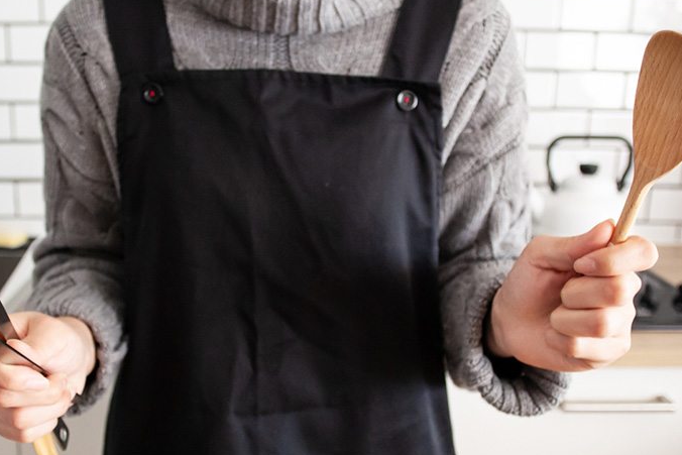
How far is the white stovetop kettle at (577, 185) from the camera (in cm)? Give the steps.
Edges: (578, 134), (578, 234)
Physical size ≈ 17.0 cm
Size in pixels = 234 - 134 = 100 px
Focal length ≈ 780 px
Distance from the camera = focal length × physical size / size in pixels = 780 × 17.0 / 100 = 132.6 cm
